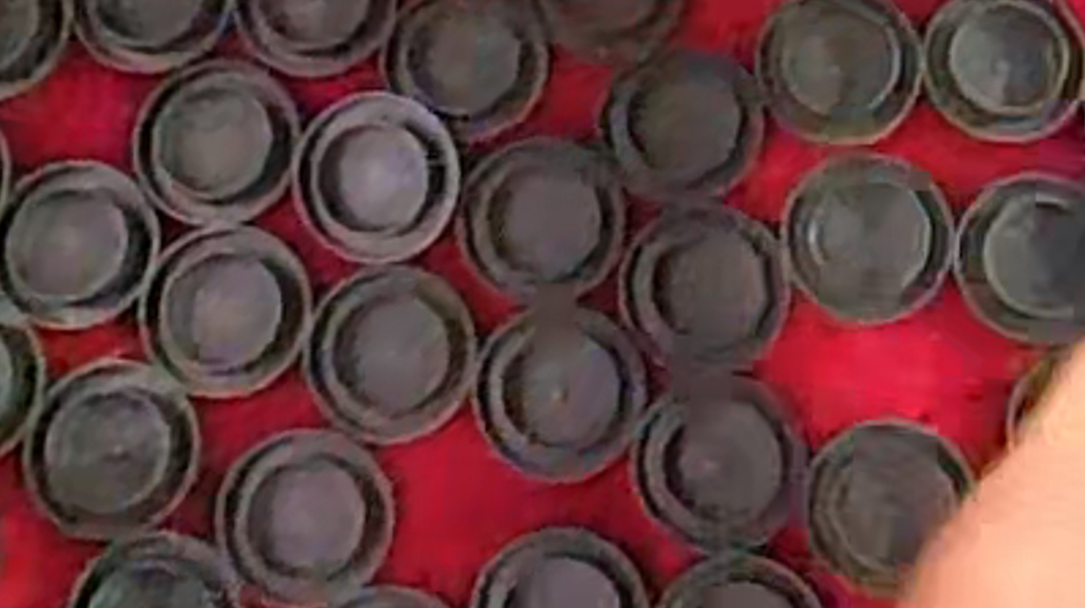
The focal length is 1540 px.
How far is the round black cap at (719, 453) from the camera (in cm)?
30.0
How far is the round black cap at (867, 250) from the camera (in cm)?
30.5
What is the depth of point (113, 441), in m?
0.296
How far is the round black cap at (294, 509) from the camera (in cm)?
29.4
